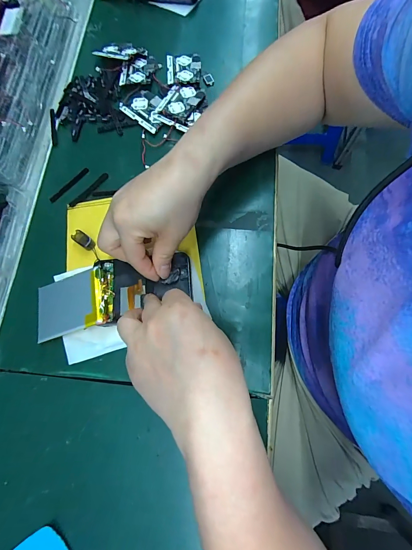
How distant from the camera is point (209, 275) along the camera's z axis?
0.306 metres

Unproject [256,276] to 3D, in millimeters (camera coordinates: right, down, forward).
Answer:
(56, 2, 301)

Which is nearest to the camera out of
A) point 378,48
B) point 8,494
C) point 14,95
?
point 378,48

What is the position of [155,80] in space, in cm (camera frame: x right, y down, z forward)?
(-7.0, -27.3, 38.3)

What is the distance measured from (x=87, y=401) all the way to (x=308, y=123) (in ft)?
1.236

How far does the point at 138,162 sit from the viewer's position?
0.346 m

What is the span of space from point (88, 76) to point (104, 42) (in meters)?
0.080

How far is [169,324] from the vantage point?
7.82 inches

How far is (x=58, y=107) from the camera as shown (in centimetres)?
37.9

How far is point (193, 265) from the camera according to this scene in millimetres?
305

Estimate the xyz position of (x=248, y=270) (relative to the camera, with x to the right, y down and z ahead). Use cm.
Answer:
(4.7, -0.5, 30.4)

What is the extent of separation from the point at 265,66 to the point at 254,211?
138mm

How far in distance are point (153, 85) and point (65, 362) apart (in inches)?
14.74

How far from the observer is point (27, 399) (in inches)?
11.12

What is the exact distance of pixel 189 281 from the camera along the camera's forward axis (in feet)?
0.980

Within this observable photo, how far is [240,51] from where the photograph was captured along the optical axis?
399 millimetres

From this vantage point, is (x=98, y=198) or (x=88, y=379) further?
(x=98, y=198)

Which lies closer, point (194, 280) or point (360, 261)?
point (360, 261)

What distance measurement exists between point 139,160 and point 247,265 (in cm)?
19.2

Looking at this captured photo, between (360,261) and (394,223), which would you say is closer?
(394,223)

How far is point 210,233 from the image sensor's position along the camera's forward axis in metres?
0.321

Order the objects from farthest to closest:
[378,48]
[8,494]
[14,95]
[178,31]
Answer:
[178,31] → [14,95] → [8,494] → [378,48]

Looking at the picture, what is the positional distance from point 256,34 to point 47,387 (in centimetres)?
54.5
